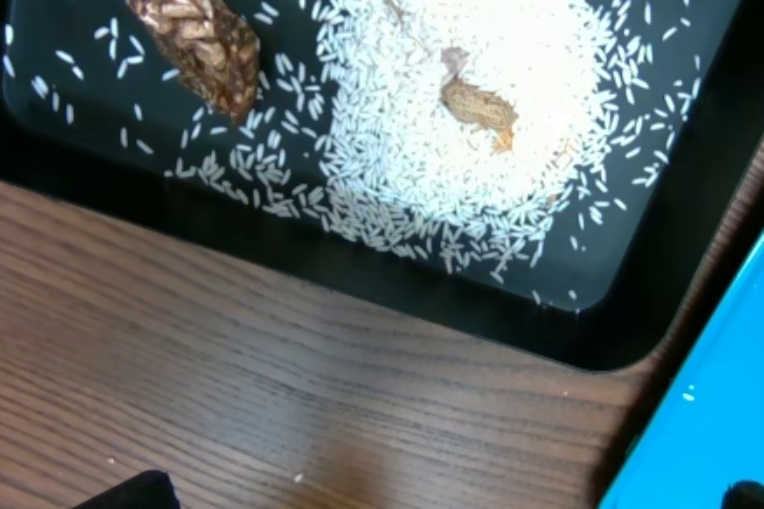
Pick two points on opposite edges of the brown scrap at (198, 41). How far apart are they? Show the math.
Actual span: about 2.7 cm
Edge pixels: (170, 61), (236, 15)
Span in pixels = sqrt((236 - 170)^2 + (61 - 15)^2) = 80 px
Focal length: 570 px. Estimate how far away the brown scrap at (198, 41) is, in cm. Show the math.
Distance = focal length * actual span / span in pixels = 570 * 2.7 / 80 = 19.2 cm
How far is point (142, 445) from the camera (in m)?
0.258
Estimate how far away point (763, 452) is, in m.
0.267
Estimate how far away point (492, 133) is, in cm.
21.3
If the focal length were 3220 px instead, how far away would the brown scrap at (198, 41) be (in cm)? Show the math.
Distance = focal length * actual span / span in pixels = 3220 * 2.7 / 80 = 108.7 cm
